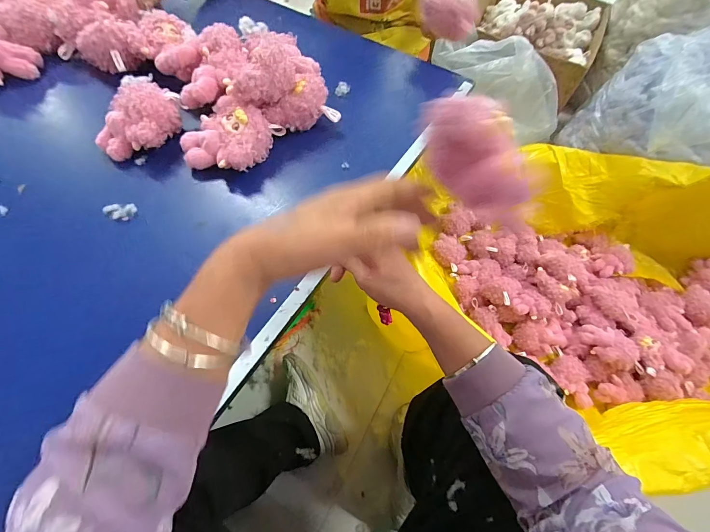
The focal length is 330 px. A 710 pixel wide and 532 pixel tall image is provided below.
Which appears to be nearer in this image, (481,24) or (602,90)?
(602,90)

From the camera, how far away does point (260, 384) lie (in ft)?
2.791

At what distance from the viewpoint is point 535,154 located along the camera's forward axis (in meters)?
1.004

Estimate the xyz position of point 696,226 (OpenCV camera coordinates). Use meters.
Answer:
(1.001, -0.117, 0.969)

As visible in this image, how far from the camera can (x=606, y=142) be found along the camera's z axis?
104.0 centimetres

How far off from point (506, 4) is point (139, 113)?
1501 millimetres

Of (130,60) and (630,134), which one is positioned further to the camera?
(630,134)

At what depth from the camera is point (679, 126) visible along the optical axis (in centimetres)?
86.4

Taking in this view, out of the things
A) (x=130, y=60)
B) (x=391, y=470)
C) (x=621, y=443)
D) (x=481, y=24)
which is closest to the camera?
(x=130, y=60)

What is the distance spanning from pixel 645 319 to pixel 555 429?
83.5cm

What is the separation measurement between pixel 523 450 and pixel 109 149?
2.129 feet

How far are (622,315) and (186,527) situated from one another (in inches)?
42.45

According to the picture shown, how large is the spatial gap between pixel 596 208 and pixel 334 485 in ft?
3.471

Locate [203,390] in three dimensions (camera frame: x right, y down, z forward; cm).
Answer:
(-10.4, 8.6, 22.8)

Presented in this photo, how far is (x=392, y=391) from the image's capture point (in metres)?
0.863

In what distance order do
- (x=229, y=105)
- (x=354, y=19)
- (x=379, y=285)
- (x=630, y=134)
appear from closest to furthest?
(x=379, y=285) < (x=229, y=105) < (x=354, y=19) < (x=630, y=134)

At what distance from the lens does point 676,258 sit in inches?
42.18

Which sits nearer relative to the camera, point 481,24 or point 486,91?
point 486,91

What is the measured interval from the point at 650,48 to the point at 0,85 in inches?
61.24

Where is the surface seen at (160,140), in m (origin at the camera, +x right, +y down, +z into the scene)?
(-0.286, -0.185, 0.485)

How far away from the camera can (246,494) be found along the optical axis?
0.570 m

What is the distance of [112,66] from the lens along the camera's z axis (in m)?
0.572

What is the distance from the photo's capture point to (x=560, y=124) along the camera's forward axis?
1259 mm
